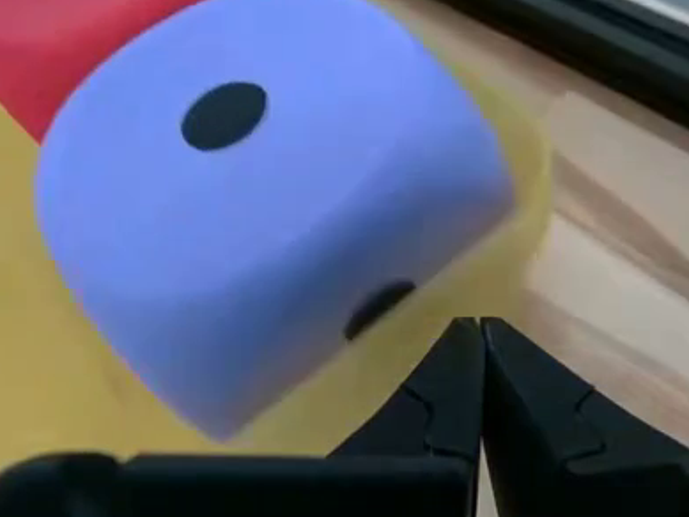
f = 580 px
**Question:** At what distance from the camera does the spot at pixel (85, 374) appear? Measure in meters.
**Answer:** 0.201 meters.

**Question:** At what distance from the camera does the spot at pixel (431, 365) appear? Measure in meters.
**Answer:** 0.082 meters.

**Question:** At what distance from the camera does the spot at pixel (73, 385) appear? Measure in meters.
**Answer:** 0.200 meters.

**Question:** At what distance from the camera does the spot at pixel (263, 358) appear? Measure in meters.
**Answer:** 0.102 meters.

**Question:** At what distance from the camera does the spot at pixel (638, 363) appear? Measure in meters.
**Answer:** 0.143 meters.

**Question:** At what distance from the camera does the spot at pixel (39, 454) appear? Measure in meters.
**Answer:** 0.191 meters.

